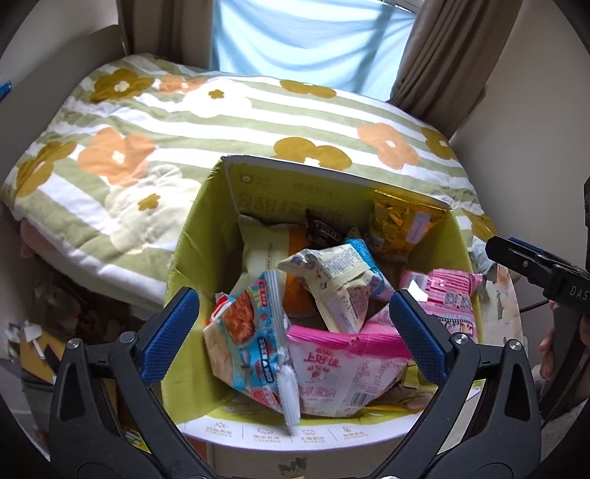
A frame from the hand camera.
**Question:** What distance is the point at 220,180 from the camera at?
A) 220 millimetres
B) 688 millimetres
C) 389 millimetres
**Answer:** A

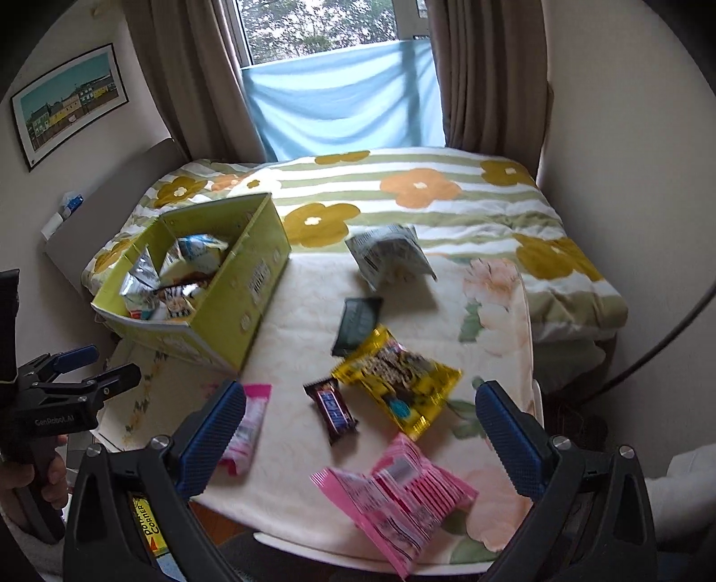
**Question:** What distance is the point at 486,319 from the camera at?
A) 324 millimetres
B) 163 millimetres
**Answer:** A

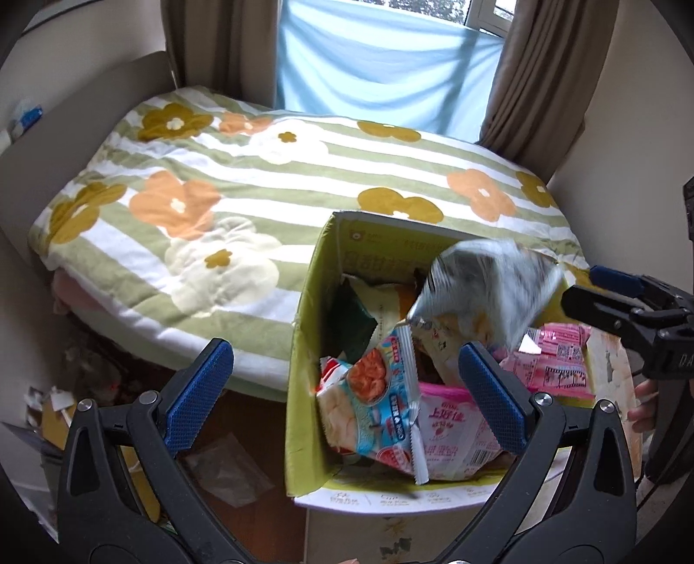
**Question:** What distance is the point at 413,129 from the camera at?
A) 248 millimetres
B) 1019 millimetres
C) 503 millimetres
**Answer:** B

